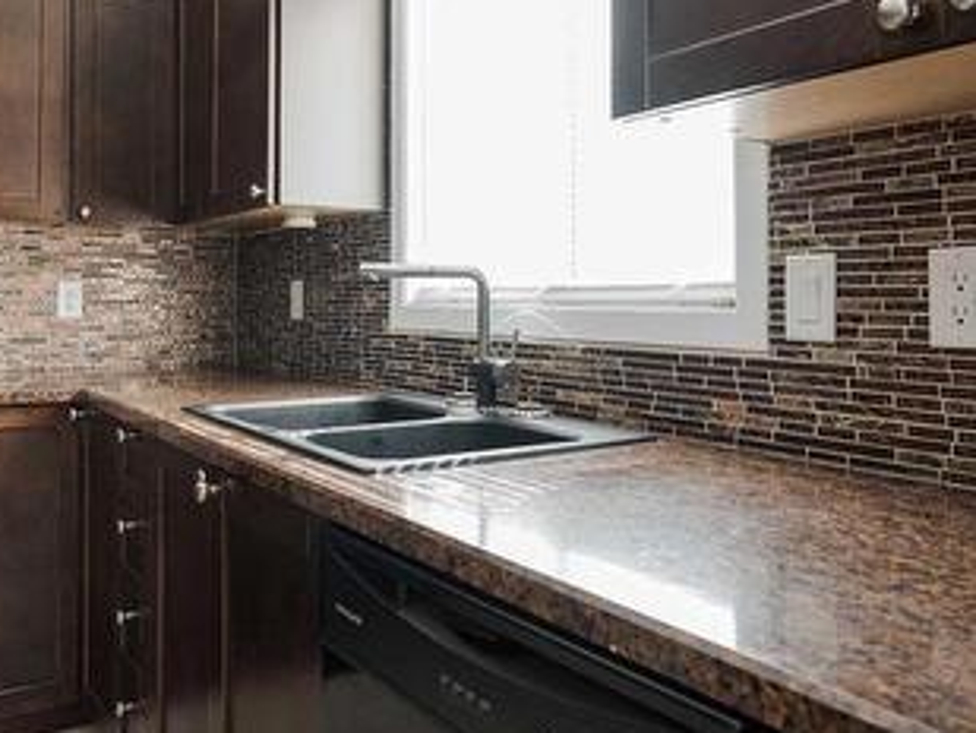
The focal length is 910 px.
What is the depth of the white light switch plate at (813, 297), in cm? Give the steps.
Opposite edges: (810, 251), (810, 343)
Real span ≈ 13.6 cm
Span in the image = 343 - 251 = 92 px
Distance = focal length · real span / span in the image = 910 · 13.6 / 92 = 134.5 cm
